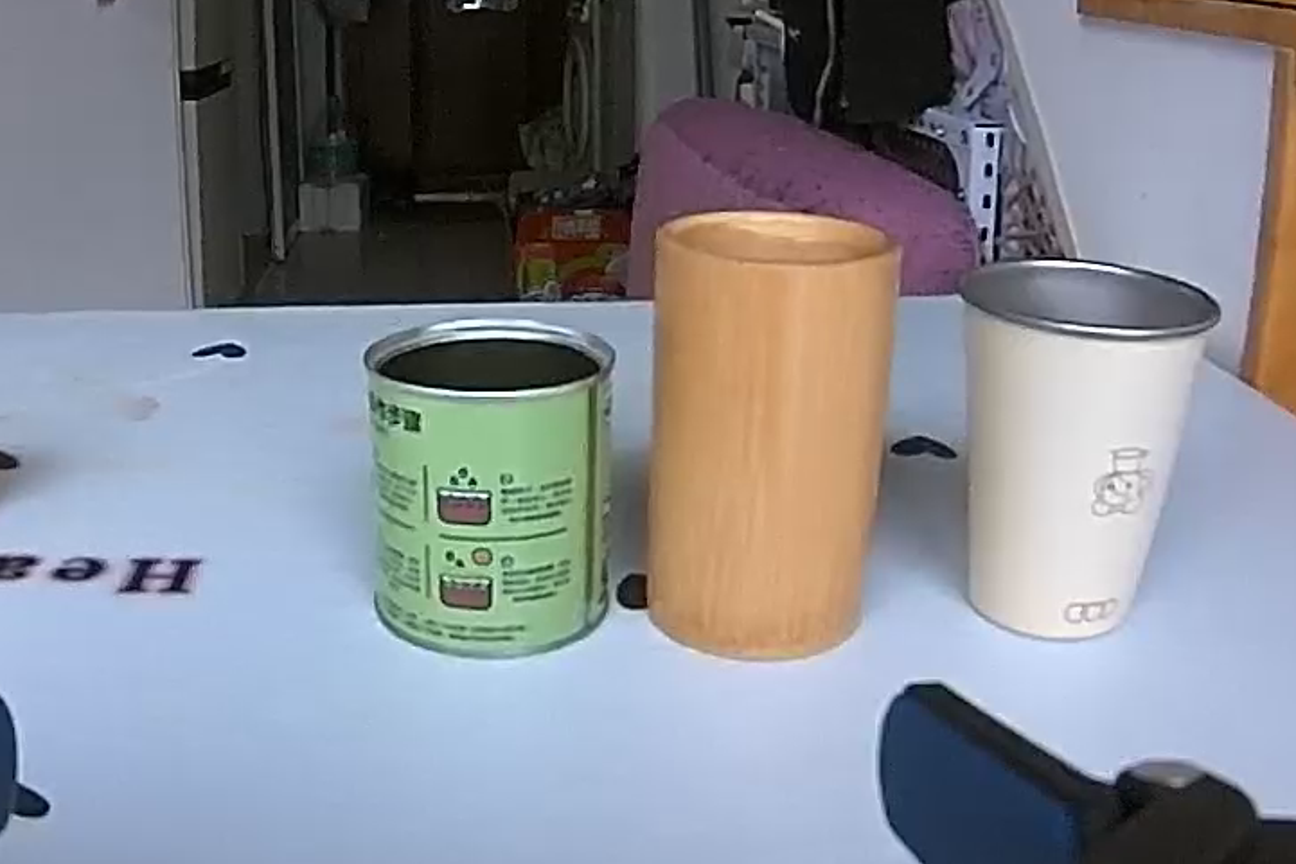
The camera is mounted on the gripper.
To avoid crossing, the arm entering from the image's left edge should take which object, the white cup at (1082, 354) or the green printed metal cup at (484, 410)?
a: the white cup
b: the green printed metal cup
b: the green printed metal cup

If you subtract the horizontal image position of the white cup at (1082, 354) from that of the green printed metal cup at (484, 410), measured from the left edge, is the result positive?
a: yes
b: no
b: no

